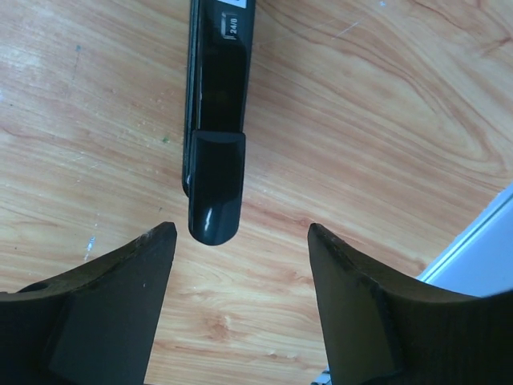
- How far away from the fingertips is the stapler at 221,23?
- 9.2 cm
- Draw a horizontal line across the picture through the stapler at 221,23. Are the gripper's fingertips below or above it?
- below
